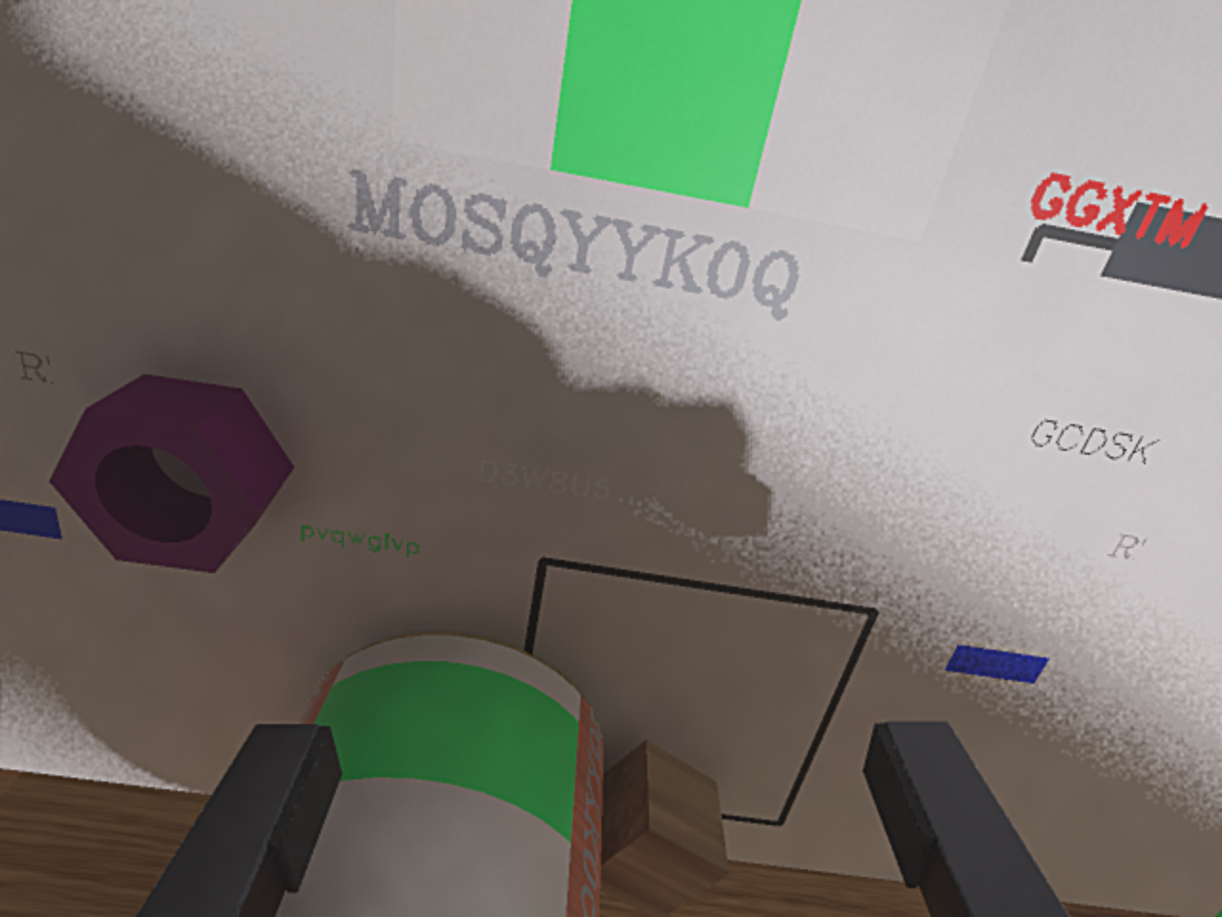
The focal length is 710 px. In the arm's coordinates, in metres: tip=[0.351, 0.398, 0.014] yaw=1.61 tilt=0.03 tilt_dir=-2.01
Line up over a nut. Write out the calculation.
Nut: at (147, 495)
Spot straight below the gripper: (608, 551)
Gap right in the picture ≈ -0.091 m
Gap up in the picture ≈ 0.019 m
Picture right, in the arm's axes = (cos(yaw), sin(yaw)) = (cos(1.61), sin(1.61)) = (-0.039, 0.999)
Picture up, in the arm's axes = (-sin(yaw), cos(yaw)) = (-0.999, -0.039)
Move = gap right * picture right + gap up * picture up = -0.091 * (-0.039, 0.999) + 0.019 * (-0.999, -0.039) = (-0.015, -0.092) m
Target = tip + move = (0.351, 0.398) + (-0.015, -0.092) = (0.336, 0.306) m
Length of the move = sqrt((-0.015)^2 + (-0.092)^2) = 0.093 m
Lined up already (within 0.02 m)? 0.093 >= 0.02, so no
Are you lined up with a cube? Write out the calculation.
Cube: at (659, 831)
Spot straight below the gripper: (608, 551)
Gap right in the picture ≈ 0.012 m
Gap up in the picture ≈ -0.060 m
Picture right, in the arm's axes = (cos(yaw), sin(yaw)) = (cos(1.61), sin(1.61)) = (-0.039, 0.999)
Picture up, in the arm's axes = (-sin(yaw), cos(yaw)) = (-0.999, -0.039)
Move = gap right * picture right + gap up * picture up = 0.012 * (-0.039, 0.999) + (-0.060) * (-0.999, -0.039) = (0.059, 0.014) m
Target = tip + move = (0.351, 0.398) + (0.059, 0.014) = (0.410, 0.412) m
Length of the move = sqrt(0.059^2 + 0.014^2) = 0.061 m
Lined up (within 0.02 m)? 0.061 >= 0.02, so no
